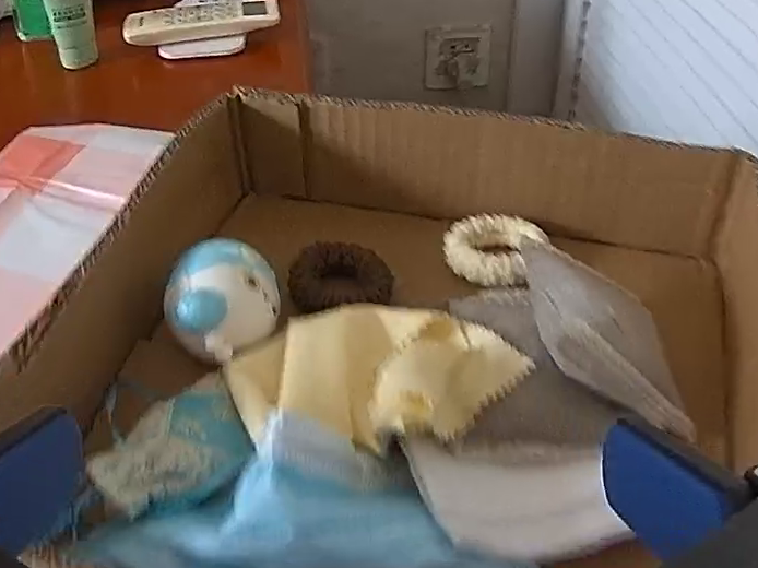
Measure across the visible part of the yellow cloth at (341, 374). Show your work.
True size ~ 10.4 cm
Opposite edges: (228, 365), (511, 389)
Size in the image = sqrt((511 - 228)**2 + (389 - 365)**2) = 284 px
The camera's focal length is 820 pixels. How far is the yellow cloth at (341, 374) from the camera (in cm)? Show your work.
Distance from the camera = focal length * true size / size in the image = 820 * 10.4 / 284 = 30.0 cm
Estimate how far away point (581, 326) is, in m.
0.270
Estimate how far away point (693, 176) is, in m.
0.348
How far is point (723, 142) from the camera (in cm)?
64.1
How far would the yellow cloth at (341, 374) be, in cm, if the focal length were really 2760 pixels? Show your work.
Distance from the camera = focal length * true size / size in the image = 2760 * 10.4 / 284 = 101.1 cm
